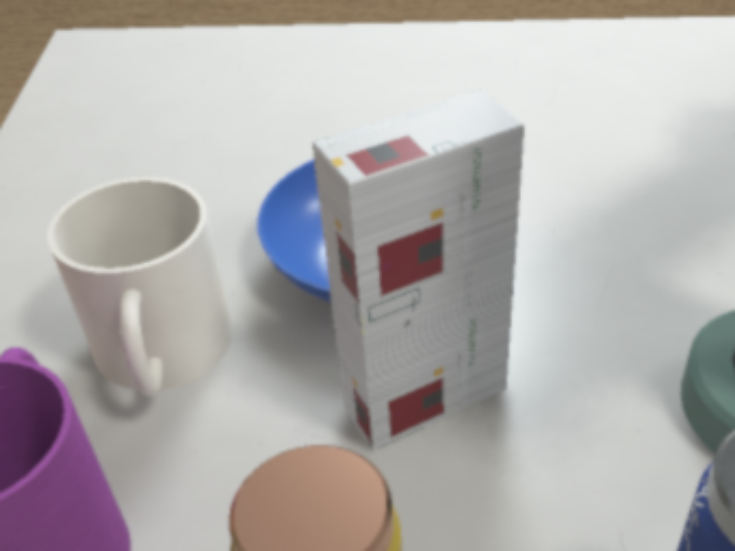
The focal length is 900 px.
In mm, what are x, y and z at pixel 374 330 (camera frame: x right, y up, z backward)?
(4, -27, -446)

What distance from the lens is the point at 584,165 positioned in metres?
0.703

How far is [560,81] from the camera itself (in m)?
0.803

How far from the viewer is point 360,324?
0.441 m

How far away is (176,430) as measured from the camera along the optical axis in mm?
529

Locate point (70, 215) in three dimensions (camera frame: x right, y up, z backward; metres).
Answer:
(-0.170, 0.034, -0.540)

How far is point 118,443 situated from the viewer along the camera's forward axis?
1.721ft

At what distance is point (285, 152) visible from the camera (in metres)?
0.738

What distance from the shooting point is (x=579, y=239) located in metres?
0.635

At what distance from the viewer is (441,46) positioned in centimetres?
86.1
